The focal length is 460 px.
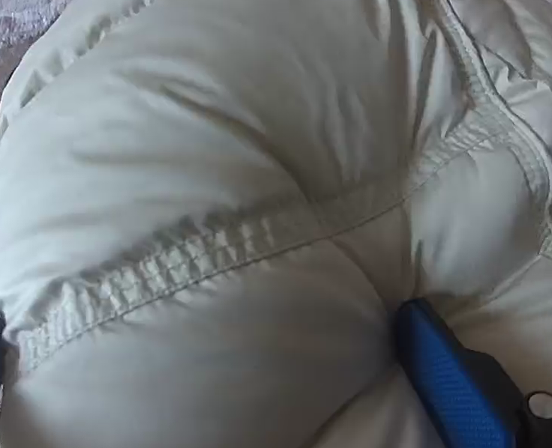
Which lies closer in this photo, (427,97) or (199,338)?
(199,338)

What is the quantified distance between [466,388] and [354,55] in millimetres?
81

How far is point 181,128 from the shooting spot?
9.1 centimetres

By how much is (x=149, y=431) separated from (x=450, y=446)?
0.205 ft

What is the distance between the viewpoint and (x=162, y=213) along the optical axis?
87 millimetres

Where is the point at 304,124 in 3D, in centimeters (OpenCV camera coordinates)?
(0.7, -2.2, 10.3)

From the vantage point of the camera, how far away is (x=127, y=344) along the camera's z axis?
0.081m

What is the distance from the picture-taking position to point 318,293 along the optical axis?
0.315 feet

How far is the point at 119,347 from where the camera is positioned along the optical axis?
0.081 metres

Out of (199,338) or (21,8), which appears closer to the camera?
(199,338)

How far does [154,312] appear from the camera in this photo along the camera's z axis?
83 mm

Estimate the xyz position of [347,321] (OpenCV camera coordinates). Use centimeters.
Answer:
(1.6, 2.2, 10.1)

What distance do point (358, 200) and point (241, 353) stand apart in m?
0.050

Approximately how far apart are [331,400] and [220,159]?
0.056 m

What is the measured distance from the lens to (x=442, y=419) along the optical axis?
0.091m

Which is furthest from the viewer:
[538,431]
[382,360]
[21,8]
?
[21,8]

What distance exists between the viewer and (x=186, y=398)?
0.078 m

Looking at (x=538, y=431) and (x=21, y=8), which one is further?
(x=21, y=8)

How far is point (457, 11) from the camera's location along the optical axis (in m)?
0.115

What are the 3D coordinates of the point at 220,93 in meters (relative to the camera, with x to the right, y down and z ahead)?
(-0.012, -0.028, 0.095)

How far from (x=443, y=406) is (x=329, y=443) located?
0.086 feet

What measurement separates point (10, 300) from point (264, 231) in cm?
5.9

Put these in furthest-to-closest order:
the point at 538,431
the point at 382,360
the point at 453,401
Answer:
the point at 382,360 > the point at 453,401 > the point at 538,431
